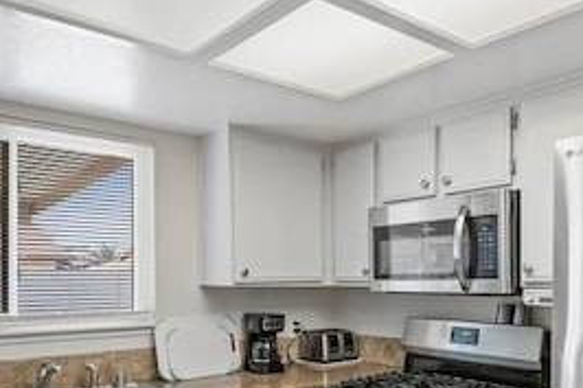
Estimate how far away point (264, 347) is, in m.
3.072
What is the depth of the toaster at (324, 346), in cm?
325.2
